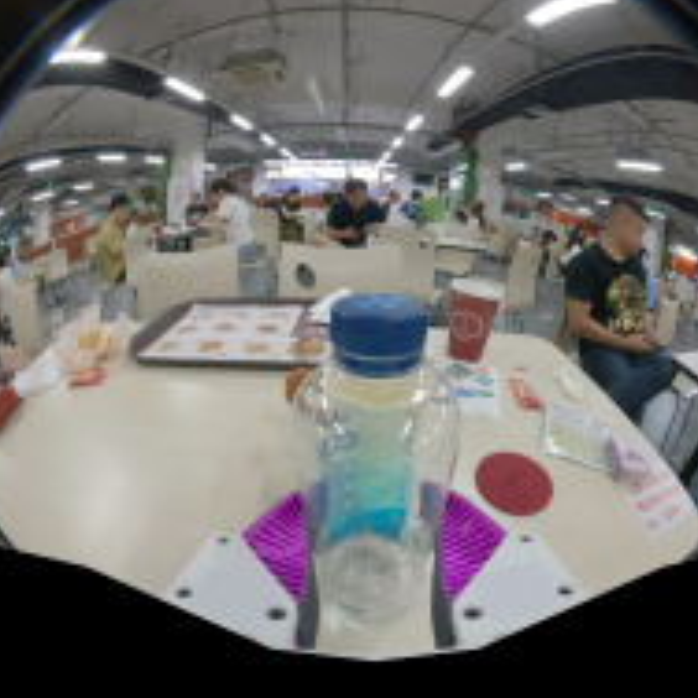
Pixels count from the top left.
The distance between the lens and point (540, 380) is 48.4 centimeters.
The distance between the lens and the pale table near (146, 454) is 29.7 centimeters.
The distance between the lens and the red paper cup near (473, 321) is 49.2 centimeters.
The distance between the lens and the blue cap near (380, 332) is 8.3 centimeters.
